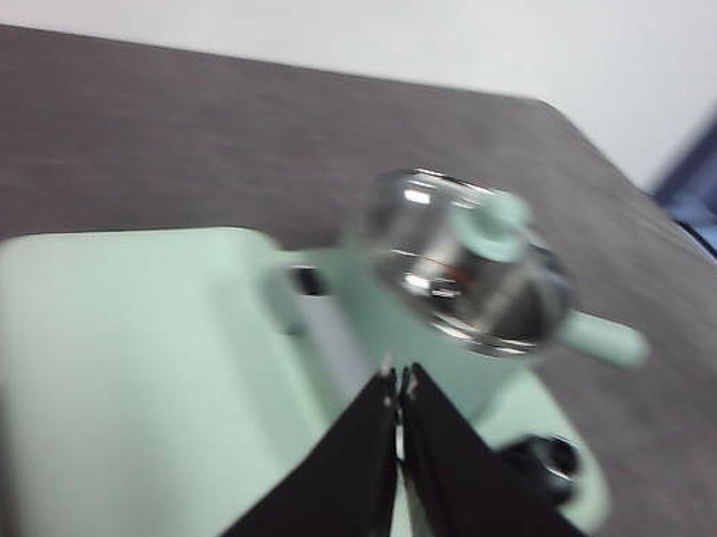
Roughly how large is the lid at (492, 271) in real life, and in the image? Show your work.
Real size ≈ 14.9 cm
Edges: (369, 197), (564, 315)
Size in pixels = √((564 - 369)² + (315 - 197)²) = 228 px
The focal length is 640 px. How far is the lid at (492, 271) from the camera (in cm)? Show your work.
Depth = focal length × real size / size in pixels = 640 × 14.9 / 228 = 41.8 cm
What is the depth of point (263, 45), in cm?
78.5
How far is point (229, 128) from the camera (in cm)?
66.1
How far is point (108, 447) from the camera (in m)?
0.282
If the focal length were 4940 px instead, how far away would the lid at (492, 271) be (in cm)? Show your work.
Depth = focal length × real size / size in pixels = 4940 × 14.9 / 228 = 322.8 cm
